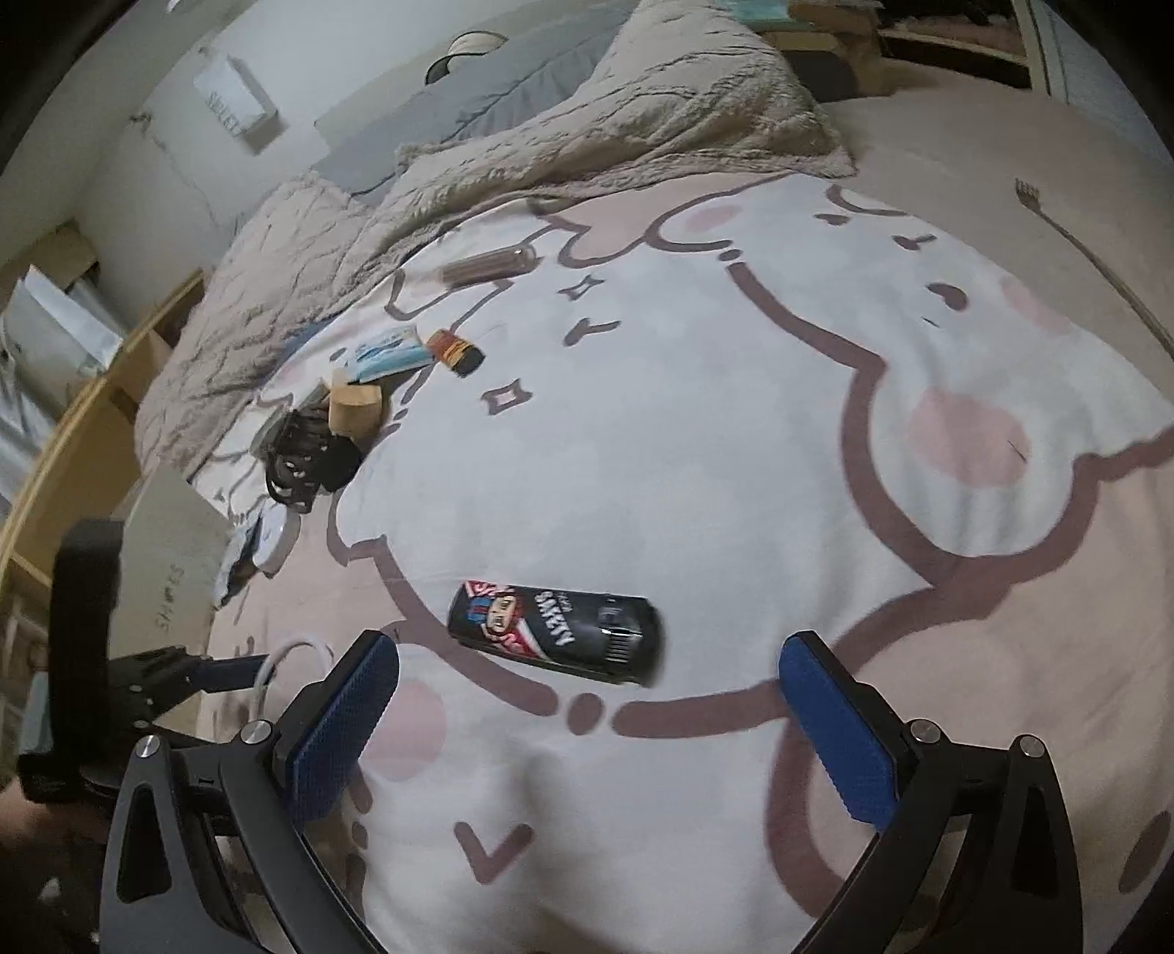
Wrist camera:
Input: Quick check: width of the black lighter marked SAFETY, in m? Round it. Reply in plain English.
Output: 0.03 m
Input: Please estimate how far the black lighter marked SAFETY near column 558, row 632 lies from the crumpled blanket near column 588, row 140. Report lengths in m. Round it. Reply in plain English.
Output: That's roughly 0.42 m.
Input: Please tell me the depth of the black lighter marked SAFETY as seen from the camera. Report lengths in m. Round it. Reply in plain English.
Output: Estimated at 0.14 m.
